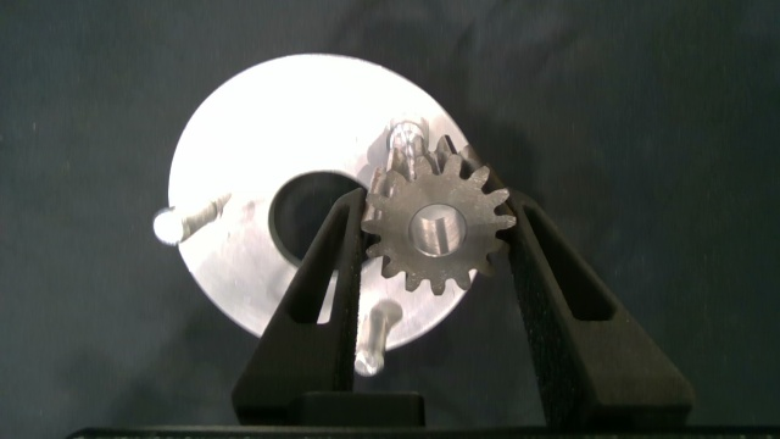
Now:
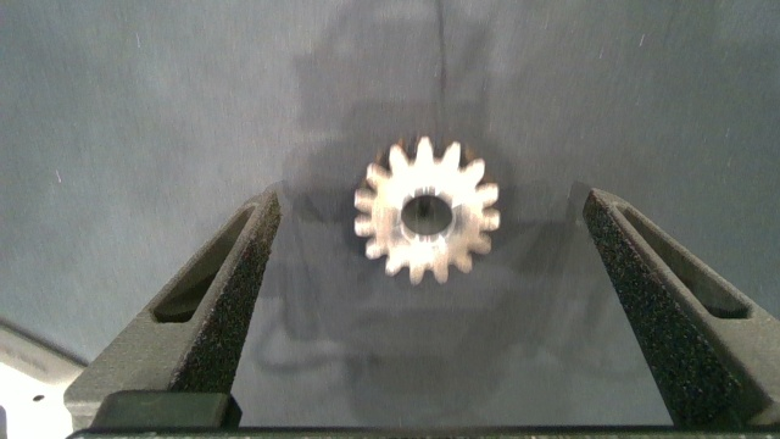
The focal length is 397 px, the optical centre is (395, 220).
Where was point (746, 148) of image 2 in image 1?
out of view
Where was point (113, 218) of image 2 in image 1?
out of view
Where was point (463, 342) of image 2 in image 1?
out of view
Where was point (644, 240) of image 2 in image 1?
on the gripper
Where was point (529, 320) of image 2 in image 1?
out of view
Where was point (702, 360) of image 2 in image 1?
on the gripper
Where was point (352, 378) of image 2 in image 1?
out of view
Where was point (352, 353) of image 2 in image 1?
out of view
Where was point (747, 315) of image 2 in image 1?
on the gripper
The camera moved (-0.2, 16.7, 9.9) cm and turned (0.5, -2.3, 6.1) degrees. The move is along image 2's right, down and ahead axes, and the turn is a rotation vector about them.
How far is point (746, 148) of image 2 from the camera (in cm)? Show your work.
Same point in image 1: out of view, so can't triangulate
Depth by eye ≈ 12.7 cm
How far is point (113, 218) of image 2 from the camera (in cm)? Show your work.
Same point in image 1: out of view, so can't triangulate
Depth by eye ≈ 14.2 cm
